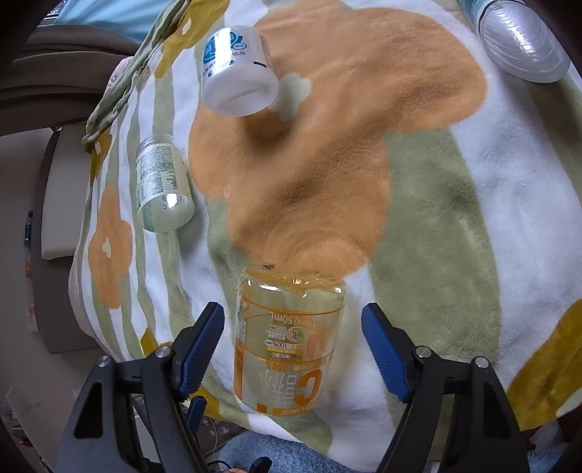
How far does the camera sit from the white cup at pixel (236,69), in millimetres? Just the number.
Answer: 113
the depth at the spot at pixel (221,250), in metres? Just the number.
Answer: 0.192
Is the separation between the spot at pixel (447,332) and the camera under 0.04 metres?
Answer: No.
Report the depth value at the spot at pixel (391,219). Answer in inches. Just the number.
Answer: 4.3
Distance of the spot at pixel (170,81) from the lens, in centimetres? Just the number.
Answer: 26.7
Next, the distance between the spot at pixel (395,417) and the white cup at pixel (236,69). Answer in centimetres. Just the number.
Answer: 25.9
